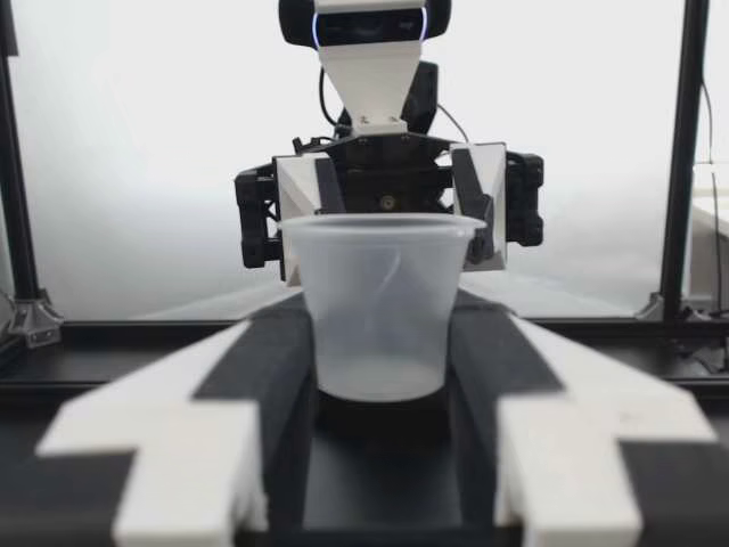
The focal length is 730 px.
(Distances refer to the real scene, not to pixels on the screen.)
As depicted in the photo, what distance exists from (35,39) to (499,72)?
0.535 metres

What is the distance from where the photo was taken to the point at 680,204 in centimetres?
78.2

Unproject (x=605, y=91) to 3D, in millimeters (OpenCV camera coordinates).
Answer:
(251, -206, 837)

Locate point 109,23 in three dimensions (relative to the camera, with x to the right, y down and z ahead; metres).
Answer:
(-0.320, -0.285, 0.837)

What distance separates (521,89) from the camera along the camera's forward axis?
0.842 metres

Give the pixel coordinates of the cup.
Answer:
(383, 309)

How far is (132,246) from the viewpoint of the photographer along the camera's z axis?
91.6 cm

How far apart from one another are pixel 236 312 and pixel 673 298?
1.756 feet

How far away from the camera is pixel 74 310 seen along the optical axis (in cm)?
93.1

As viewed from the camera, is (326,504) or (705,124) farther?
(705,124)

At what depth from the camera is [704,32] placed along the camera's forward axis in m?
0.734

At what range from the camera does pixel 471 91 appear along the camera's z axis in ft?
2.774

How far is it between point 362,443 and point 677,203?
0.438 metres

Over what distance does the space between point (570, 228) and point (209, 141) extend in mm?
453

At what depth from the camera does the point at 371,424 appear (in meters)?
0.627

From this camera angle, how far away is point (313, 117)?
2.901 ft

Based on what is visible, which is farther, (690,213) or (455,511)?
(690,213)

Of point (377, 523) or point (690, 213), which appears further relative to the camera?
point (690, 213)
